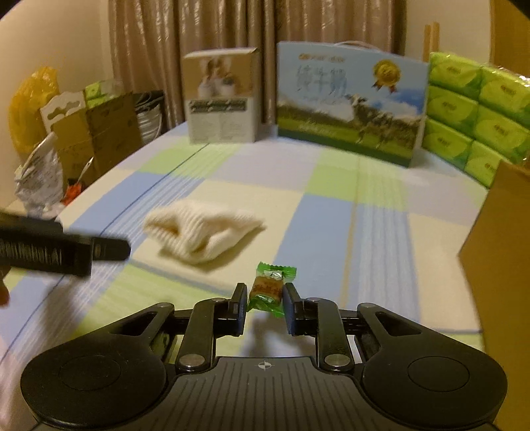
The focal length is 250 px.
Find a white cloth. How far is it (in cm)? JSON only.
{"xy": [195, 231], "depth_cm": 20.2}
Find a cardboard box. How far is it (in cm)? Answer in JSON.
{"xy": [103, 132], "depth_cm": 85.4}
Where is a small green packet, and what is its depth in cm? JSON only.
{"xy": [271, 277], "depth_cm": 14.8}
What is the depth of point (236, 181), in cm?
34.9
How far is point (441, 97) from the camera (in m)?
0.373
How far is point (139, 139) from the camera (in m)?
1.152
